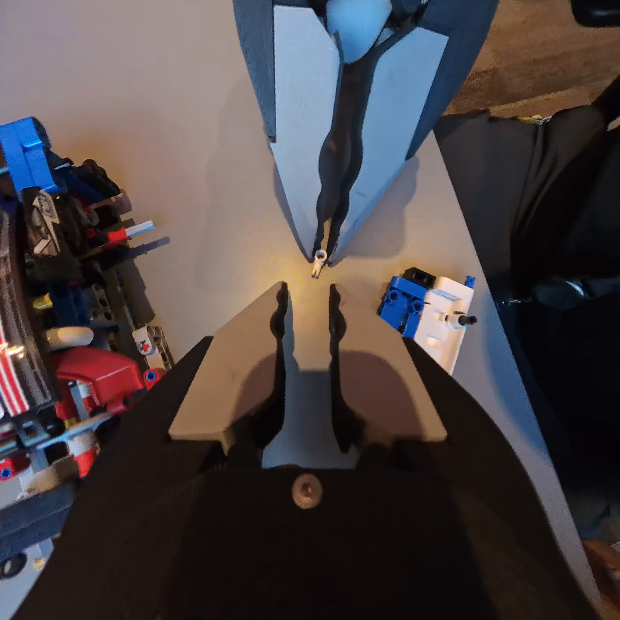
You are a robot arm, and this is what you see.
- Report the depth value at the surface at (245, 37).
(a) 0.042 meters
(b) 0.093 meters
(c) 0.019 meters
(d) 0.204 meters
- b
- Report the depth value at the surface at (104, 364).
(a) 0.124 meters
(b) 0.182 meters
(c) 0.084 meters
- a
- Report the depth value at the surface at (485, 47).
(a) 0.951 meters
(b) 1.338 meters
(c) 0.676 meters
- a
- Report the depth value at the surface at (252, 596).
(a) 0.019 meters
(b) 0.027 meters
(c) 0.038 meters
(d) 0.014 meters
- c
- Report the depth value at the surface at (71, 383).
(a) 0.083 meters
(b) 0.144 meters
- b
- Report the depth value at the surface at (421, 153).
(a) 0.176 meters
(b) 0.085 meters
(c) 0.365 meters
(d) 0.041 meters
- a
